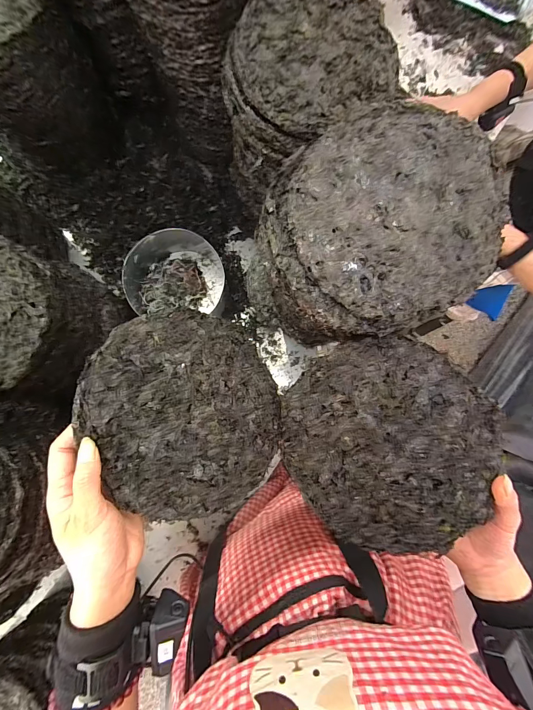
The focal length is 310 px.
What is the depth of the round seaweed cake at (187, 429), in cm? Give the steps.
Edges: (175, 311), (175, 521)
Real size ~ 20.9 cm
Size in pixels = 521 - 311 = 210 px
Distance = focal length * real size / size in pixels = 310 * 20.9 / 210 = 30.9 cm
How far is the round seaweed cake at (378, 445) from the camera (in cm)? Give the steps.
Edges: (281, 445), (501, 445)
Real size ~ 21.3 cm
Size in pixels = 501 - 281 = 220 px
Distance = focal length * real size / size in pixels = 310 * 21.3 / 220 = 30.0 cm
